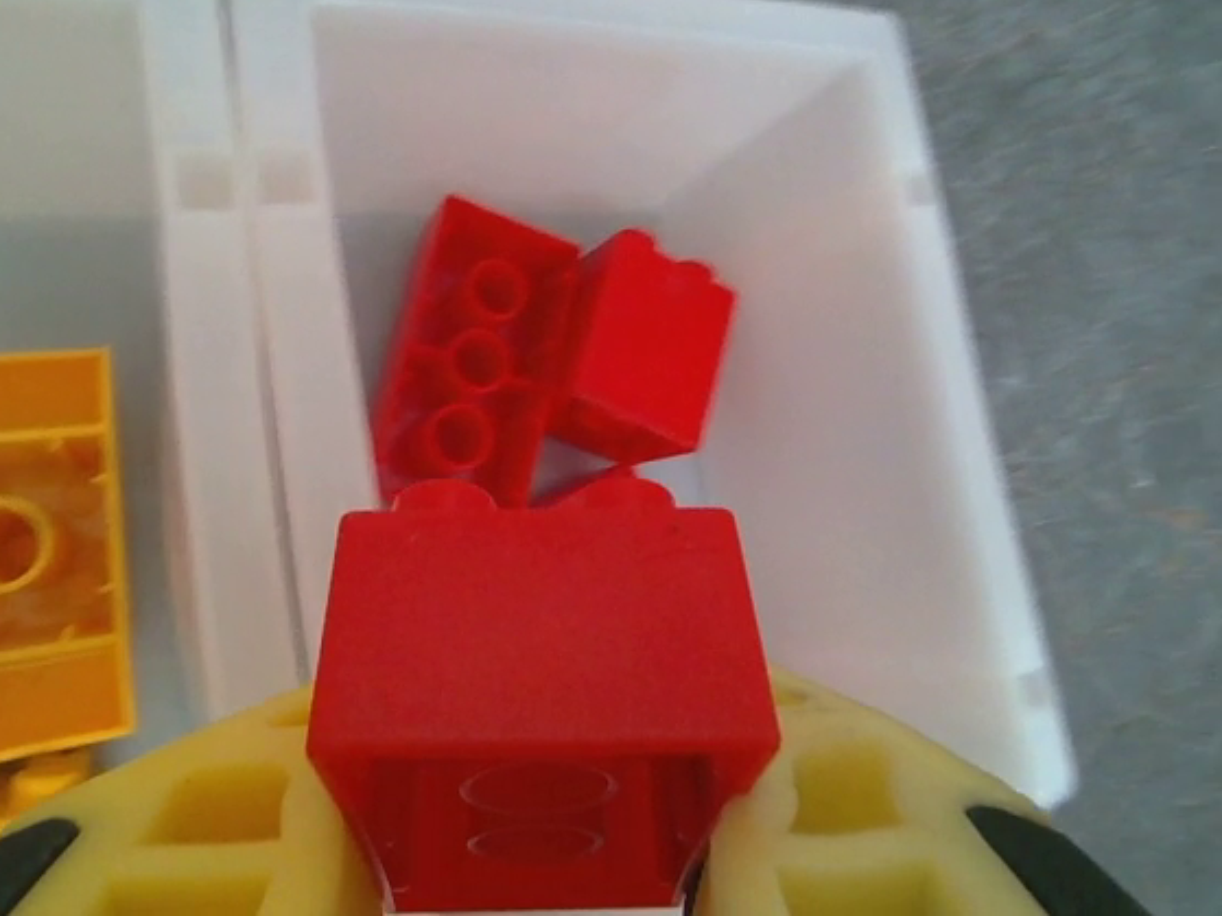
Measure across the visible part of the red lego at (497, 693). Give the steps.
Real size ≈ 3.2 cm
Edges: (314, 698), (769, 687)
Size in pixels = √((769 − 314)² + (698 − 687)²) = 455 px
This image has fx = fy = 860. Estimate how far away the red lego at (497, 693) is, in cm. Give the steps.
Distance from the camera = focal length × real size / size in pixels = 860 × 3.2 / 455 = 6.0 cm
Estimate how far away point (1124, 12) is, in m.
0.329
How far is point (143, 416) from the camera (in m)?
0.164
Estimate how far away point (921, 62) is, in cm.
27.8
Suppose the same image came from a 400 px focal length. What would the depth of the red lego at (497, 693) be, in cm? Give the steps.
Distance from the camera = focal length × real size / size in pixels = 400 × 3.2 / 455 = 2.8 cm
